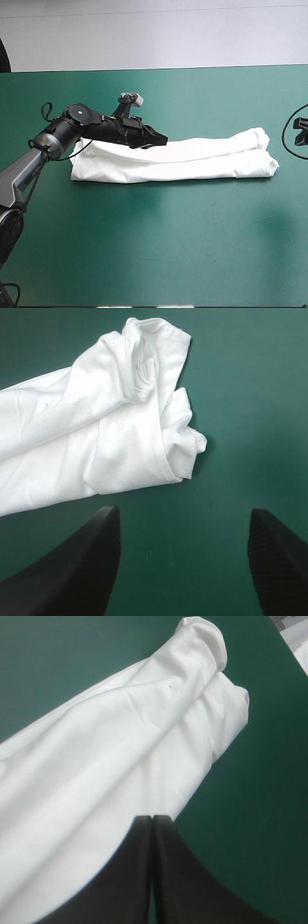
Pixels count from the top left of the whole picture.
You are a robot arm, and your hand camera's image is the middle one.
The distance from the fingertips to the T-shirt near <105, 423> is 17.8 centimetres.
